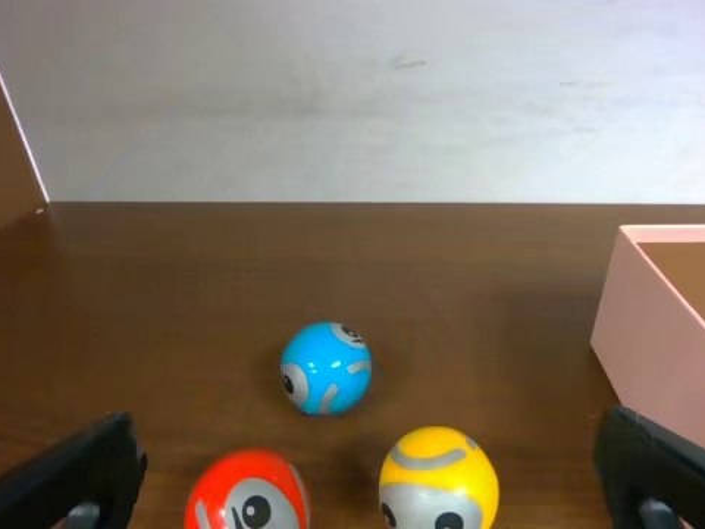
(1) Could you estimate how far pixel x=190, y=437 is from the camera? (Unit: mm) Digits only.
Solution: 315
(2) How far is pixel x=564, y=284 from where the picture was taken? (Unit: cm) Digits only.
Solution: 44.3
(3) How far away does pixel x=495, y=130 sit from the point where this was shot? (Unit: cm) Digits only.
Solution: 56.9
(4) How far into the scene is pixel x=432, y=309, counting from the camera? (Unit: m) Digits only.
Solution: 0.421
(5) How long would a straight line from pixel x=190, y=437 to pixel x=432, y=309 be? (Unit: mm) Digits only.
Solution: 219
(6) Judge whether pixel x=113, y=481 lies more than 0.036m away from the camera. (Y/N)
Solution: Y
